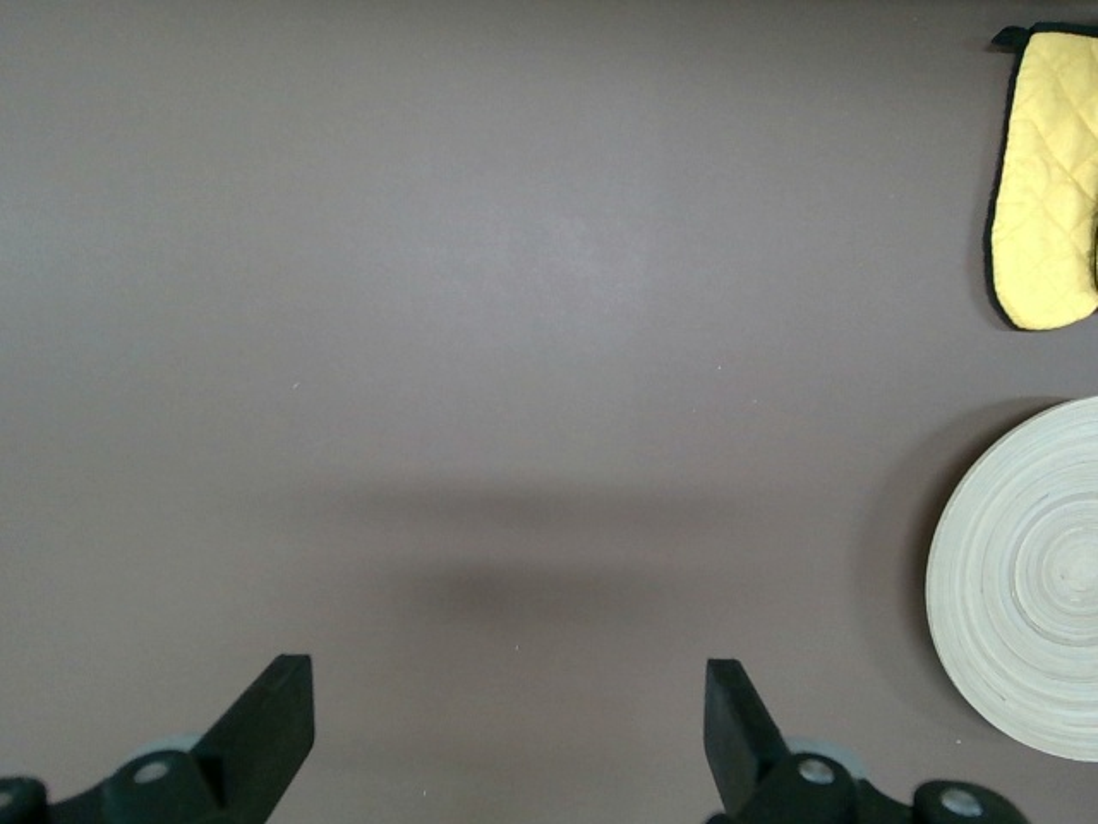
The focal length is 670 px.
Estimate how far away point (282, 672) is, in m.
0.139
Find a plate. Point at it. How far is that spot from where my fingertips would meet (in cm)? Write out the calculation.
Where the fingertips would meet: at (512, 670), depth ≈ 16.4 cm
Plate: at (1013, 574), depth ≈ 53.4 cm
Ahead = object depth - fingertip depth = 53.4 - 16.4 = 37.0 cm
Right of the fingertips ≈ 38.2 cm
Down from the fingertips ≈ 6.3 cm
Total distance = √(ahead² + right² + down²) = √(37.0² + 38.2² + 6.3²) = 53.6 cm
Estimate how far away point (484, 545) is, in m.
0.541
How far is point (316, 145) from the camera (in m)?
0.511
